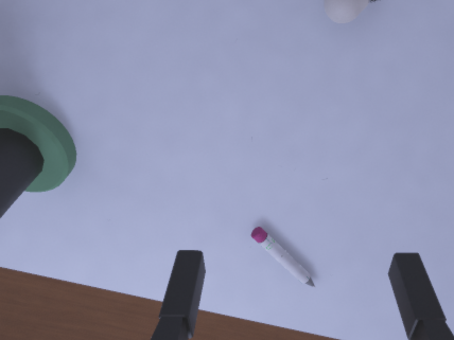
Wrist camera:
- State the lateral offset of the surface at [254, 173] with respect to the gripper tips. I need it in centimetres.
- Left by 2.9 centimetres
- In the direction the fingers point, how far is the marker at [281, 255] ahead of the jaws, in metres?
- 0.180 metres
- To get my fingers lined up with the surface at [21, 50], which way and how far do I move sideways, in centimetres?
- Left by 20.6 centimetres
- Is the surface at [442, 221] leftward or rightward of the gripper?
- Right
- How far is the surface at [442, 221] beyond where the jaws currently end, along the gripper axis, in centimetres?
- 19.0 centimetres
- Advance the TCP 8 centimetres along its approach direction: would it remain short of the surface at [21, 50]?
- Yes
